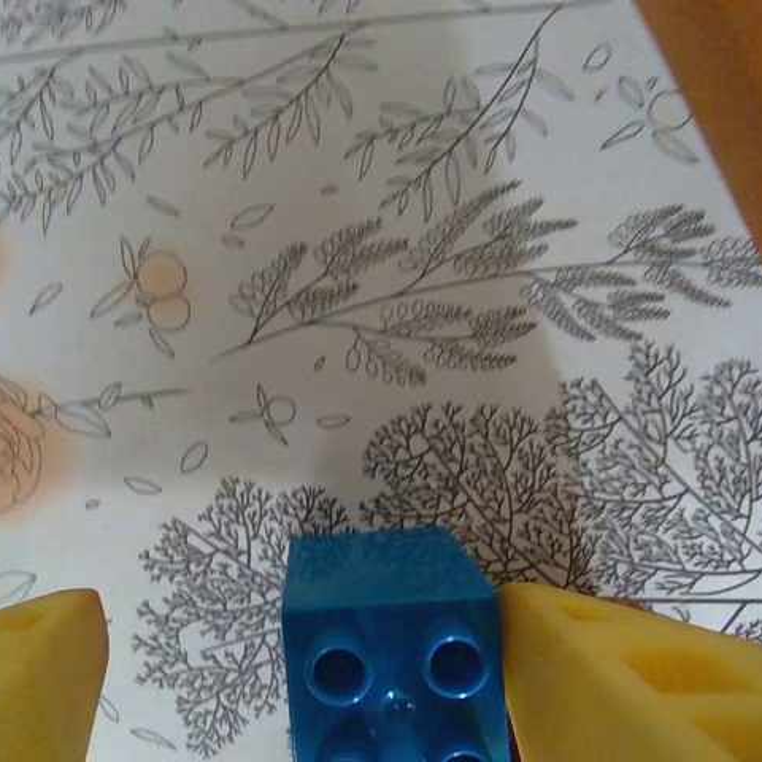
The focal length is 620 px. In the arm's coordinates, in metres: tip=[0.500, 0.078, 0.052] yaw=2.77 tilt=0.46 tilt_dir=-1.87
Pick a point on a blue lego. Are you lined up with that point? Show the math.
Blue lego: at (389, 611)
Going straight down, the gripper lands at: (301, 616)
Error right in the picture ≈ 0.012 m
Error up in the picture ≈ 0.002 m
Picture right, in the arm's axes = (cos(yaw), sin(yaw)) = (cos(2.77), sin(2.77)) = (-0.932, 0.363)
Picture up, in the arm's axes = (-sin(yaw), cos(yaw)) = (-0.363, -0.932)
Move = error right · picture right + error up · picture up = 0.012 · (-0.932, 0.363) + 0.002 · (-0.363, -0.932) = (-0.012, 0.002) m
New position = tip + move = (0.500, 0.078) + (-0.012, 0.002) = (0.488, 0.080) m
Distance to move = √((-0.012)² + 0.002²) = 0.012 m
Lined up (within 0.02 m)? 0.012 < 0.02, so yes
